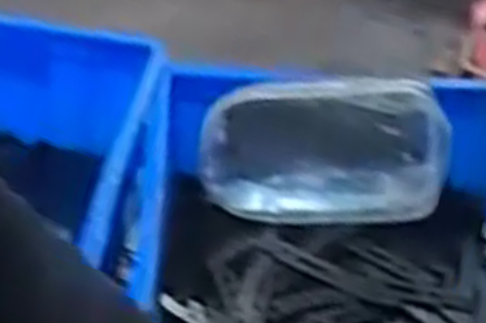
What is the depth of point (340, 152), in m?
0.852
